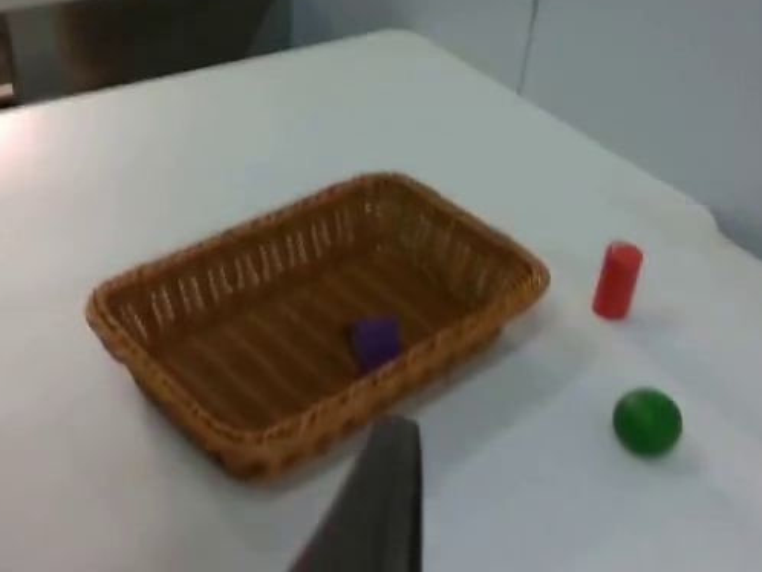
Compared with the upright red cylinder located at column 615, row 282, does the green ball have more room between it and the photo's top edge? yes
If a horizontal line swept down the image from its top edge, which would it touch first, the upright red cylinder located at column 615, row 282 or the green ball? the upright red cylinder
